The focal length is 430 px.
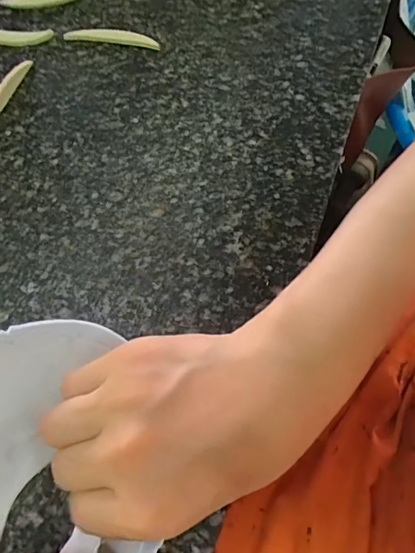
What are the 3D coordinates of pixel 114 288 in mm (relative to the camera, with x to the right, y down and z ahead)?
(-62, 8, 283)

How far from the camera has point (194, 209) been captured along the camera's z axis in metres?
0.30

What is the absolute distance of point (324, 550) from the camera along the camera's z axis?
337mm

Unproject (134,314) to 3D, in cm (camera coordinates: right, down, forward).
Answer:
(-4.7, 2.5, 27.6)

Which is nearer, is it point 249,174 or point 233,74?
point 249,174

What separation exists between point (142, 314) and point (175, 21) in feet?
0.86

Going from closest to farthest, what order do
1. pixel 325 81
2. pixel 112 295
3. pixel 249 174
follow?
pixel 112 295 → pixel 249 174 → pixel 325 81

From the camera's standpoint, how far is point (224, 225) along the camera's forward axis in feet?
0.98

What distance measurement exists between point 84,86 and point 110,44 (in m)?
0.05

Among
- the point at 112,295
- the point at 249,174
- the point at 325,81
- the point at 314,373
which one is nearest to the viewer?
the point at 314,373

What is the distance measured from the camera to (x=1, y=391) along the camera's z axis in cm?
18.5

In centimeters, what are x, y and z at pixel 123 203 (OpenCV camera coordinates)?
(-6.0, -5.2, 30.5)

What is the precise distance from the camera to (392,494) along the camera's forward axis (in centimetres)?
33.6

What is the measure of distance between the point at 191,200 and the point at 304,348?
0.525 ft

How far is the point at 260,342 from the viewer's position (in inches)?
7.26

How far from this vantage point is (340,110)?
1.096 ft

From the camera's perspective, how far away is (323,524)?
0.34m

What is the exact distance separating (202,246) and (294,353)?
131mm

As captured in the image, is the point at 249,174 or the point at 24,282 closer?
the point at 24,282

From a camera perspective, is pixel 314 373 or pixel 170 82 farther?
pixel 170 82

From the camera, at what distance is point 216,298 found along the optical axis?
281mm

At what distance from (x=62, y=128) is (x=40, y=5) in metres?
0.14
